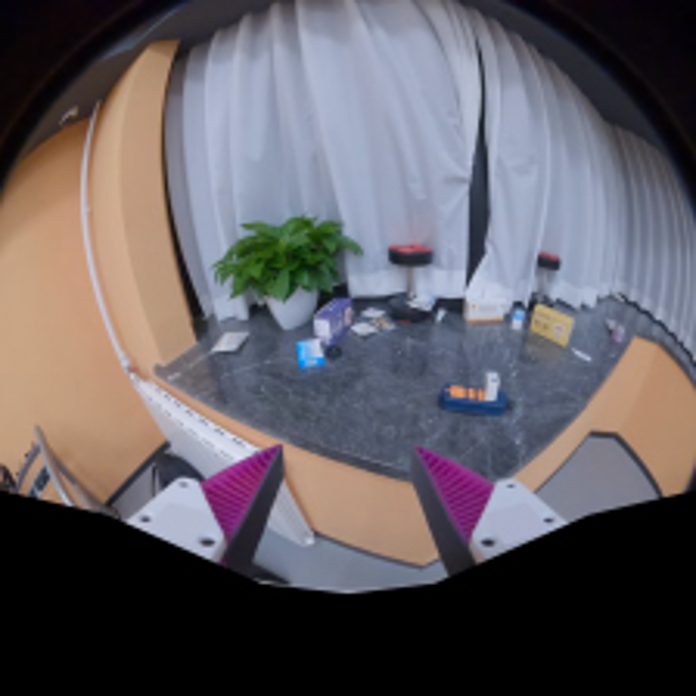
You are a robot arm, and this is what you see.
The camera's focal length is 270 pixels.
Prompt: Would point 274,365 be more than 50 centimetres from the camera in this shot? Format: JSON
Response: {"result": true}

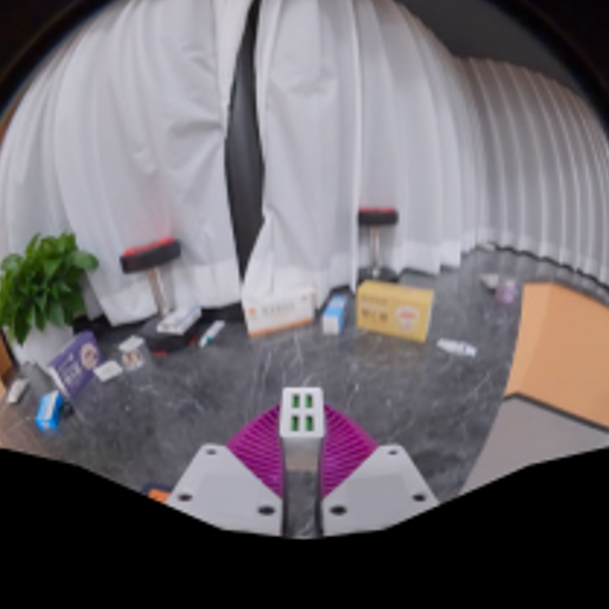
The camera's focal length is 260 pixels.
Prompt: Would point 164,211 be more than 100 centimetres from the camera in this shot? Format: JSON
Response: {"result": false}

